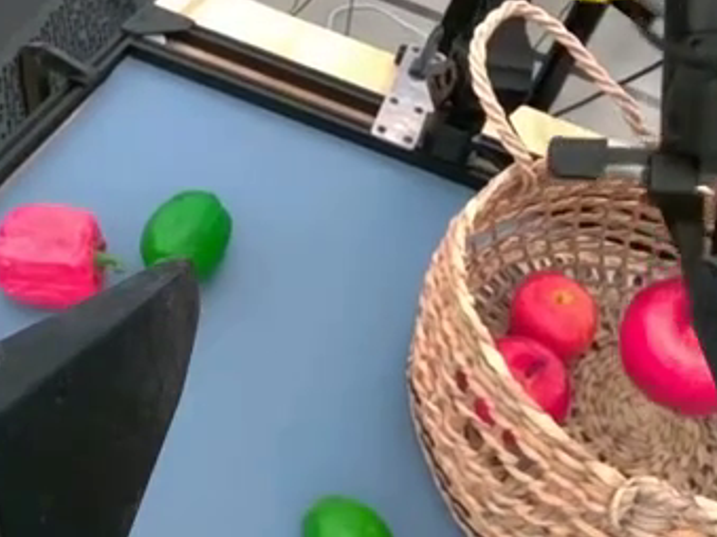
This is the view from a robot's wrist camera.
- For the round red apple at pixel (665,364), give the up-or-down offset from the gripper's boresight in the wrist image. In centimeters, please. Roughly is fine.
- Down by 19cm
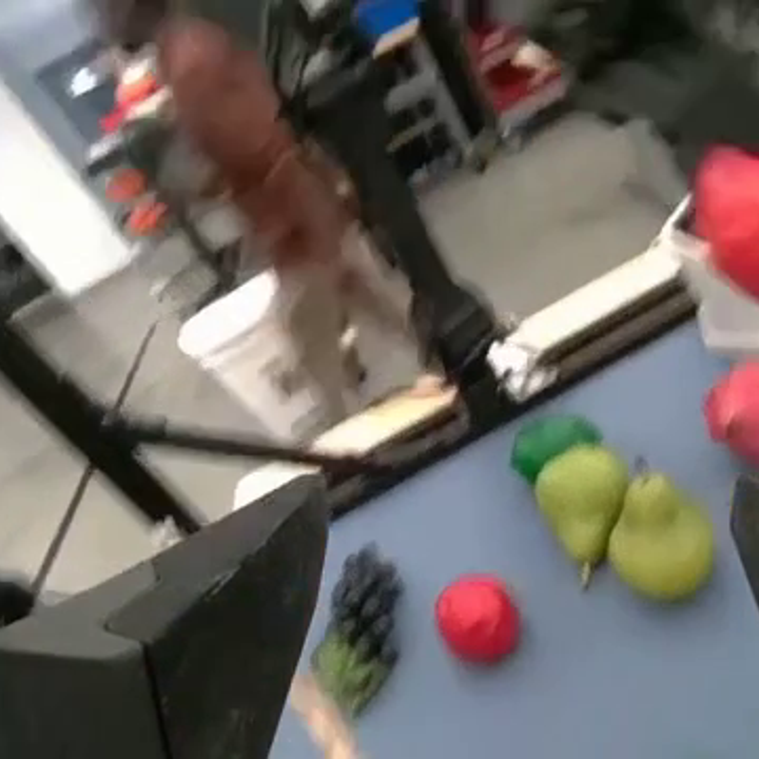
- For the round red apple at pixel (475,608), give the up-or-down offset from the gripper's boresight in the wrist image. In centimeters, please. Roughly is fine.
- Down by 29cm
